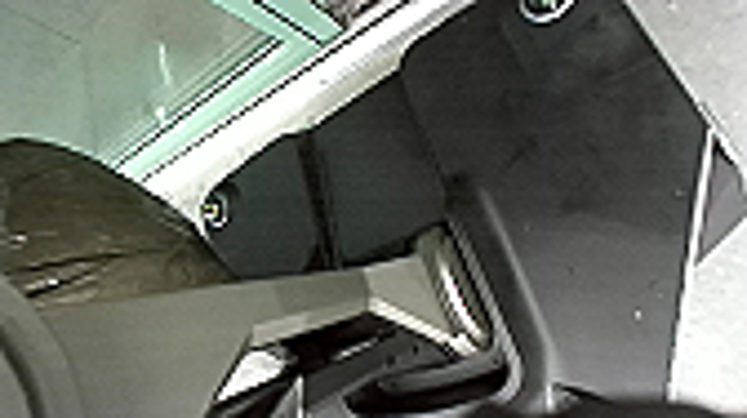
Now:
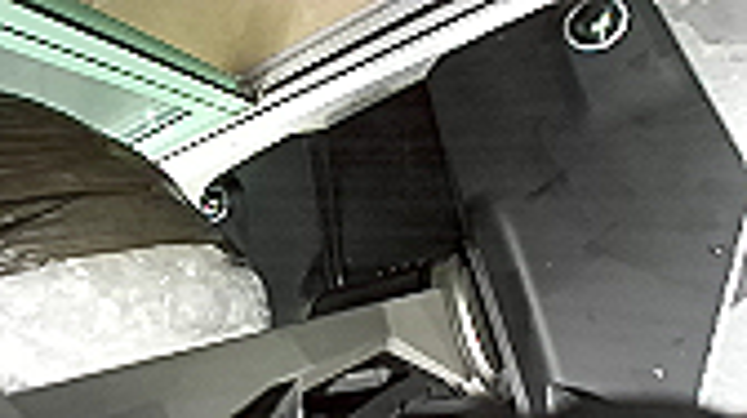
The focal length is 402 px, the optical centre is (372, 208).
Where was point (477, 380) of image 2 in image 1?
[464, 336]
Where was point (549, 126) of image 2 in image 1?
[514, 97]
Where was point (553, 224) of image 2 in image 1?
[527, 187]
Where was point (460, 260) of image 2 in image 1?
[442, 231]
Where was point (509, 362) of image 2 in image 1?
[496, 322]
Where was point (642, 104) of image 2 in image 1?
[597, 65]
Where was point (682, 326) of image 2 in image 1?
[655, 268]
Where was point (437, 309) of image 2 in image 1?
[420, 271]
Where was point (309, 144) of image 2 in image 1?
[297, 144]
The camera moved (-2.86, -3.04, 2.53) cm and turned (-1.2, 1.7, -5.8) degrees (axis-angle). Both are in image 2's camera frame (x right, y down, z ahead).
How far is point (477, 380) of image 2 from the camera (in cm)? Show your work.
Same point in image 1: (464, 336)
Lens distortion: small
Corrected for the turn = (464, 336) rotated by (1.2, -1.7, 5.8) degrees = (438, 334)
Parallax in y = 334 - 380 = -46 px
Pixels from centre = 334 - 208 = 126 px
Depth = (focal length * move down - pixels from centre * move ahead) / parallax = (402 * (-3.04) - 126 * 2.53) / (-46) = (-1222.08 - 318.78) / (-46) = -1540.86 / (-46) = 33.5 cm
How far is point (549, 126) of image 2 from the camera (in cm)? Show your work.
Same point in image 1: (514, 97)
Lens distortion: small
Corrected for the turn = (514, 97) rotated by (1.2, -1.7, 5.8) degrees = (512, 103)
Parallax in x = 512 - 549 = -37 px
Pixels from centre = 512 - 372 = 140 px
Depth = (focal length * move right - pixels from centre * move ahead) / parallax = (402 * (-2.86) - 140 * 2.53) / (-37) = (-1149.72 - 354.2) / (-37) = -1503.92 / (-37) = 40.6 cm
